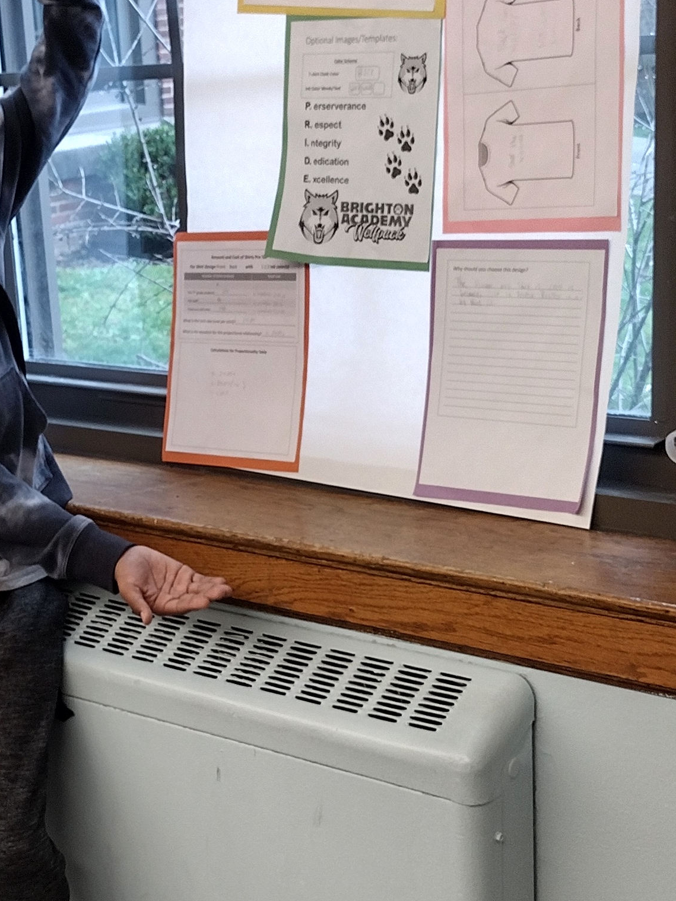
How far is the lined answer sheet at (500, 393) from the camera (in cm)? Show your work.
Endpoints: (517, 240), (497, 508)
Physical size ≈ 27.9 cm
Apparent size = sqrt((517 - 497)^2 + (508 - 240)^2) = 269 px
Focal length ≈ 1590 px
Distance from the camera = focal length * physical size / apparent size = 1590 * 27.9 / 269 = 164.9 cm
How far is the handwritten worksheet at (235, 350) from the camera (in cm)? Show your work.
Endpoints: (244, 231), (230, 466)
Physical size ≈ 28.3 cm
Apparent size = sqrt((244 - 230)^2 + (466 - 231)^2) = 235 px
Distance from the camera = focal length * physical size / apparent size = 1590 * 28.3 / 235 = 191.5 cm
